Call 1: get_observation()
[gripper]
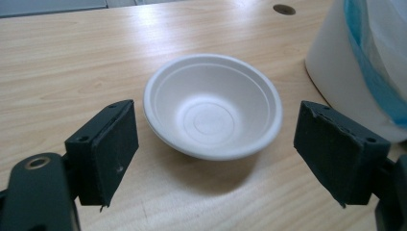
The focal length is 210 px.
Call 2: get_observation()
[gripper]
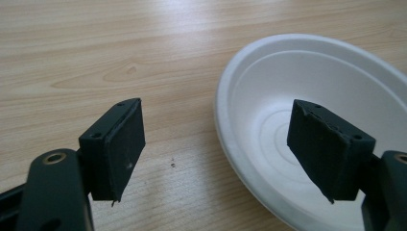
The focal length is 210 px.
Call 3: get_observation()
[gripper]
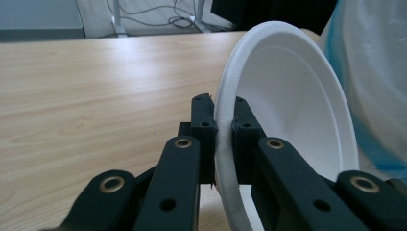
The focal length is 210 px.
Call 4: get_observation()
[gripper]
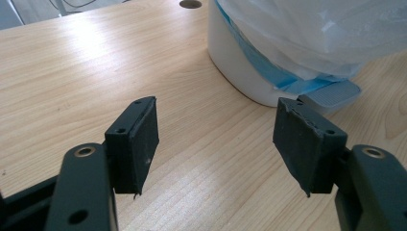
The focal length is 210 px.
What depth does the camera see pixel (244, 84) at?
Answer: The distance between the camera and pixel (244, 84) comes out to 25.5 cm.
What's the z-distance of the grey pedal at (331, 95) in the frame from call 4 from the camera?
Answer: Measured from the camera, the grey pedal at (331, 95) in the frame from call 4 is 23.0 cm away.
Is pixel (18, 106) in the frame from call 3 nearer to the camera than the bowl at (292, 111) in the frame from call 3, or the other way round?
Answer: In the comparison between the bowl at (292, 111) in the frame from call 3 and pixel (18, 106) in the frame from call 3, the closer to the camera is the bowl at (292, 111) in the frame from call 3.
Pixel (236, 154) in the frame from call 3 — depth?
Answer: The distance between the camera and pixel (236, 154) in the frame from call 3 comes out to 8.4 cm.
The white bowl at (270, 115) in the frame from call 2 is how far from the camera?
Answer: Measured from the camera, the white bowl at (270, 115) in the frame from call 2 is 16.4 cm away.
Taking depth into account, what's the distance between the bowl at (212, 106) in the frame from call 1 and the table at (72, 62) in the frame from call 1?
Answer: In the real scene, the bowl at (212, 106) in the frame from call 1 and the table at (72, 62) in the frame from call 1 are separated by 20.1 cm, point to point.
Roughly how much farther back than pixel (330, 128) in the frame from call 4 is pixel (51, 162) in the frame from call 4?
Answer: Pixel (51, 162) in the frame from call 4 sits deeper in the scene than pixel (330, 128) in the frame from call 4, by 11.8 cm.
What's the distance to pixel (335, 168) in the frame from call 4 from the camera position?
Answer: The camera is separated from pixel (335, 168) in the frame from call 4 by 7.6 cm.
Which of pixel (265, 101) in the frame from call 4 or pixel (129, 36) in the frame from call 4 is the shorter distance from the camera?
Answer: From the camera's viewpoint, the closer of pixel (265, 101) in the frame from call 4 and pixel (129, 36) in the frame from call 4 is pixel (265, 101) in the frame from call 4.
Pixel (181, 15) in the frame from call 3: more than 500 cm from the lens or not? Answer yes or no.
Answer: no
